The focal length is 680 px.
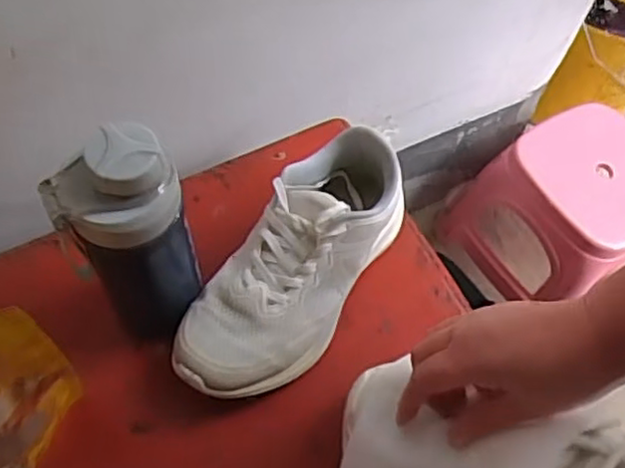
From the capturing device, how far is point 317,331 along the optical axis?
0.517 m

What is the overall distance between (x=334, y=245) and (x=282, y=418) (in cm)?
13.9

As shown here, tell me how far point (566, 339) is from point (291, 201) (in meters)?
0.228

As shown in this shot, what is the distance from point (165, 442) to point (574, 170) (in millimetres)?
685

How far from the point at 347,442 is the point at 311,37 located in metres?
0.377

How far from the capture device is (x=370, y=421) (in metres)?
0.456

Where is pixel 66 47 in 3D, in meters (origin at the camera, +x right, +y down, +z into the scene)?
(-0.188, -0.143, 0.525)

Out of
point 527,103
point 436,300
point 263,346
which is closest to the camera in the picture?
point 263,346

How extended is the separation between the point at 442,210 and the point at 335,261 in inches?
25.84

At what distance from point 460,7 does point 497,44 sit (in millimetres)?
127

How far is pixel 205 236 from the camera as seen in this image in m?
0.599

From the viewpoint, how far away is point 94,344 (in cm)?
53.5

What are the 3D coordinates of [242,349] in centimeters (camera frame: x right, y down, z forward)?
(-5.1, 8.4, 49.6)

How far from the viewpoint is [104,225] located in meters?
0.388

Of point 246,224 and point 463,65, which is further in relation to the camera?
point 463,65

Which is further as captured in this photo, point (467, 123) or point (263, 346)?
point (467, 123)

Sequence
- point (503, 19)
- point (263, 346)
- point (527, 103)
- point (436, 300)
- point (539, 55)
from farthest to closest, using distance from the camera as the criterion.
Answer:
point (527, 103) → point (539, 55) → point (503, 19) → point (436, 300) → point (263, 346)

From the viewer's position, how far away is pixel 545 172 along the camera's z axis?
3.071ft

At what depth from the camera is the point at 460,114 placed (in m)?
0.943

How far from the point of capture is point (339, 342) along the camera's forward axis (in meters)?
0.549

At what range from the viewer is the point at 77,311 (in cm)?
54.5

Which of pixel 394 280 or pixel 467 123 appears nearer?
pixel 394 280

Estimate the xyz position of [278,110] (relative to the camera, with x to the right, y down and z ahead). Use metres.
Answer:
(-0.035, -0.130, 0.714)
